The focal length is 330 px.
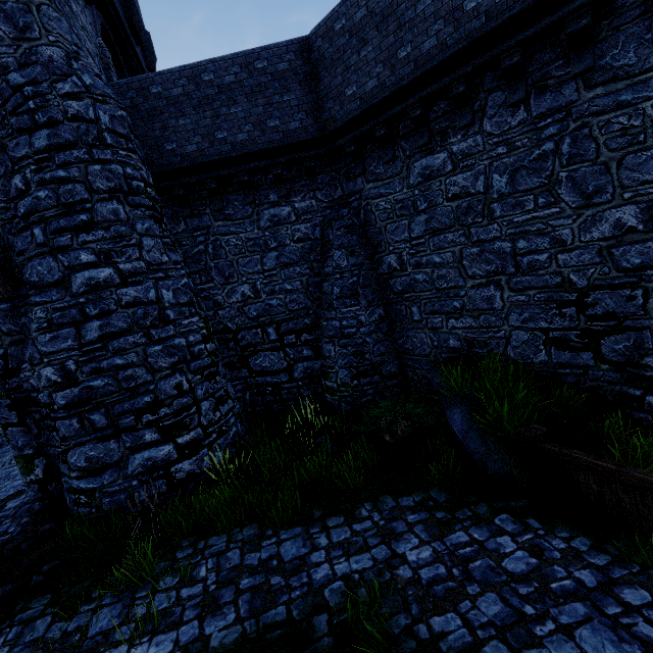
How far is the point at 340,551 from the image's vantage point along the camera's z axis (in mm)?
5082

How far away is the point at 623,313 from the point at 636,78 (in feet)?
12.8

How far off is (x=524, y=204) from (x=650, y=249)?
2.21 meters

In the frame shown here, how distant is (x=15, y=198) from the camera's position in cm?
715

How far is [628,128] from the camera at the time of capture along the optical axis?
5.48 m

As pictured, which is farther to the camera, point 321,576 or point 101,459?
point 101,459

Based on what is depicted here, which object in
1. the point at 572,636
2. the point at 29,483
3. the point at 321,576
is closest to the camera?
the point at 572,636

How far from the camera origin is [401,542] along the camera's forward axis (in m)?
5.02

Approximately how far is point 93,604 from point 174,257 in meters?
6.80

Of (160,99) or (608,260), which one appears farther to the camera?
(160,99)

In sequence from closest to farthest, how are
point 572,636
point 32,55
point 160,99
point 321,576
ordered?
point 572,636 → point 321,576 → point 32,55 → point 160,99

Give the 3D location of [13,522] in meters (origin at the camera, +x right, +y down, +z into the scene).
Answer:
(-7.16, 4.50, 7.48)

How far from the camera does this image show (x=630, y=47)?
5.23 metres

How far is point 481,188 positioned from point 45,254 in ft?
31.4

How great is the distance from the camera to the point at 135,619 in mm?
4258

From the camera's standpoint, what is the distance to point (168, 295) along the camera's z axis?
768 centimetres

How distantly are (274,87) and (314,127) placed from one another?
59.1 inches

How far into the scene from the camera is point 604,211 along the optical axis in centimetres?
595

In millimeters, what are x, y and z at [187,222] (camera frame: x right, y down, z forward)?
(-4356, -3239, 10211)

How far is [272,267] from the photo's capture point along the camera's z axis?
34.2 feet

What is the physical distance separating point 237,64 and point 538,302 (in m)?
9.88

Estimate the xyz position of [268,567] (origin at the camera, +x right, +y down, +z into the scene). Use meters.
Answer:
(-0.89, 3.73, 5.05)
